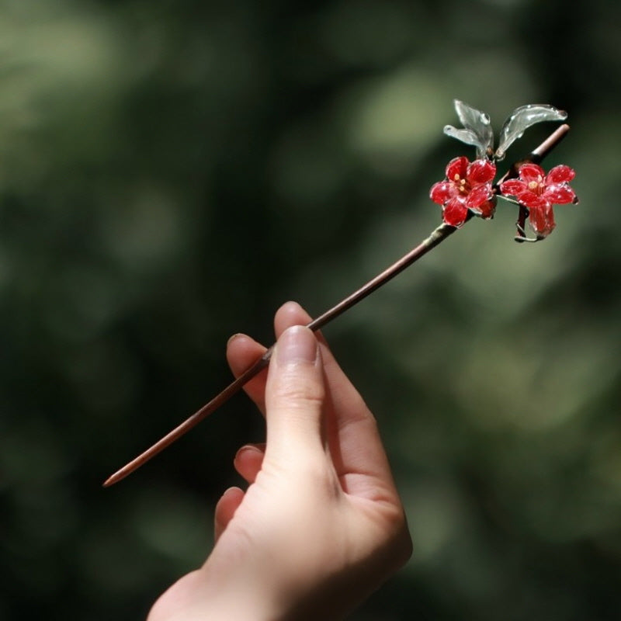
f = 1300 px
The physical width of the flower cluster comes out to 4.9 cm.
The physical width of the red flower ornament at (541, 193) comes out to 2.3 cm.
